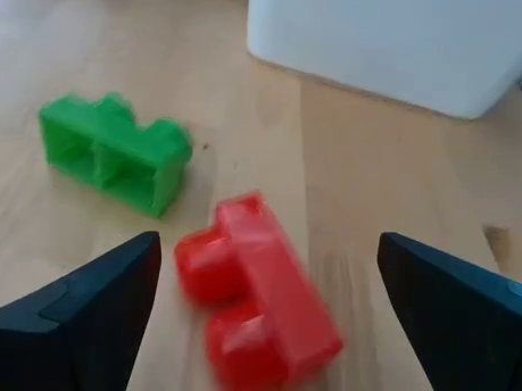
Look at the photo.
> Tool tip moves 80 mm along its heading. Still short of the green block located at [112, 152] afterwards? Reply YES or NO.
NO
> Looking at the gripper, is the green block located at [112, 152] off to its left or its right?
left
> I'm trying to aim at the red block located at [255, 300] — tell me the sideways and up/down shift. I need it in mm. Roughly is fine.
left: 4 mm, down: 19 mm
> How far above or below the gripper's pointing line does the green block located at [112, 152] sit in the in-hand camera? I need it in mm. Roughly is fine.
up: 16 mm
